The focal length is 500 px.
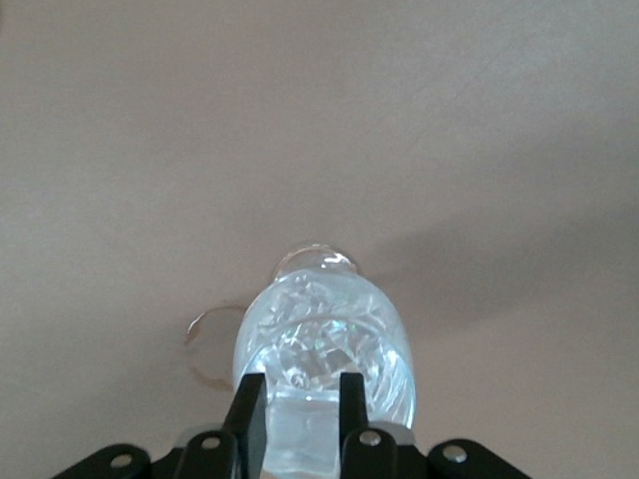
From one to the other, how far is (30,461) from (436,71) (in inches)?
16.66

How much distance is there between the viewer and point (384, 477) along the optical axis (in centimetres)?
10.3

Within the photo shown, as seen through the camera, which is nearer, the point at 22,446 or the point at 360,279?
the point at 360,279

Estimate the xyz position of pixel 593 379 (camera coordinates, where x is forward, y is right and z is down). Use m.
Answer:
(0.384, 0.215, 0.110)

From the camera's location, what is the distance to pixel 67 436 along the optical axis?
0.383 m

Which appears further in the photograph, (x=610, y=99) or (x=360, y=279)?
(x=610, y=99)

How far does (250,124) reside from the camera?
36.0 centimetres

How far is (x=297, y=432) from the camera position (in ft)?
0.603

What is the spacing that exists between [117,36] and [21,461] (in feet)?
1.068

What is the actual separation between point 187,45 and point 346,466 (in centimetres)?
32.6

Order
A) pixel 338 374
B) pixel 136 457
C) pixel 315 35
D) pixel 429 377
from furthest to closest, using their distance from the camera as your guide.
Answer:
pixel 429 377 > pixel 315 35 > pixel 338 374 > pixel 136 457

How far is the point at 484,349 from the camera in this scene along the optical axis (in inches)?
14.97

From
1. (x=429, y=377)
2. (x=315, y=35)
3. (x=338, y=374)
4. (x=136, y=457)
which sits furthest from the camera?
(x=429, y=377)

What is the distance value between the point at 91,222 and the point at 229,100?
0.443ft

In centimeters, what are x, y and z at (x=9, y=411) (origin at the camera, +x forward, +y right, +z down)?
(38.1, -23.2, 12.9)

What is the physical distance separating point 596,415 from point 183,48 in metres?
0.422

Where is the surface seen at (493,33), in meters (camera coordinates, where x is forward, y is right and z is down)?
(0.355, 0.129, -0.152)

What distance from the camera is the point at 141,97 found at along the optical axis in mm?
357

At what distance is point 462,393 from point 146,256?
0.262 metres

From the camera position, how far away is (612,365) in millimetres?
383

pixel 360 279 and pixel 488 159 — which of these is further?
pixel 488 159

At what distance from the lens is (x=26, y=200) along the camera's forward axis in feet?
1.196

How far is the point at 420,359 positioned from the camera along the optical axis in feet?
1.248
